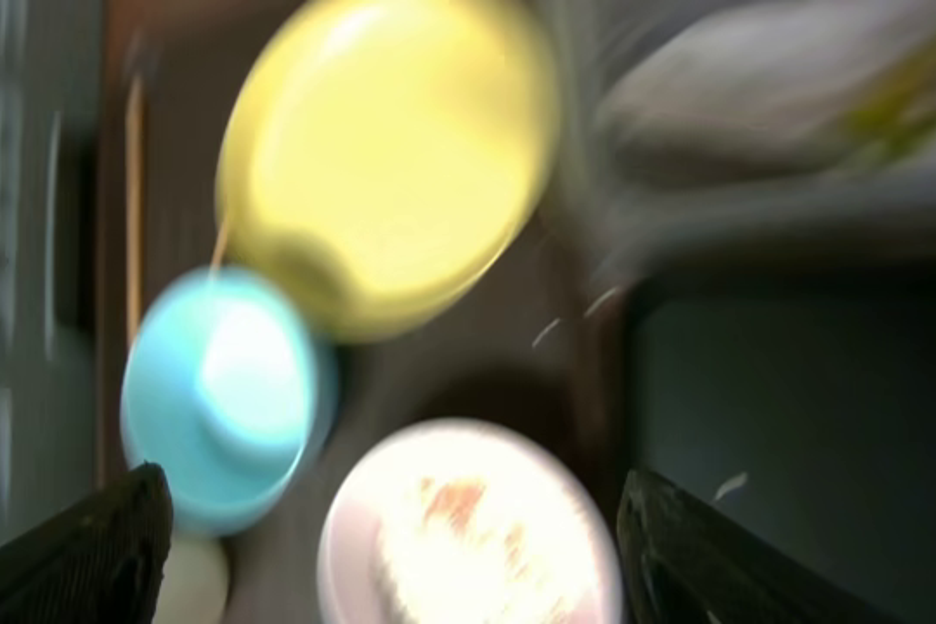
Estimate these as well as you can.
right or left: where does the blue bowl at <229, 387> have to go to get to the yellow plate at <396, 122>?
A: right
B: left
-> A
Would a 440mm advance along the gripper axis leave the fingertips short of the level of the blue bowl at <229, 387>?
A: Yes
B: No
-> B
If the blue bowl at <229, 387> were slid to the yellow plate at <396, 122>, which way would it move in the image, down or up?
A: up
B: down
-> A
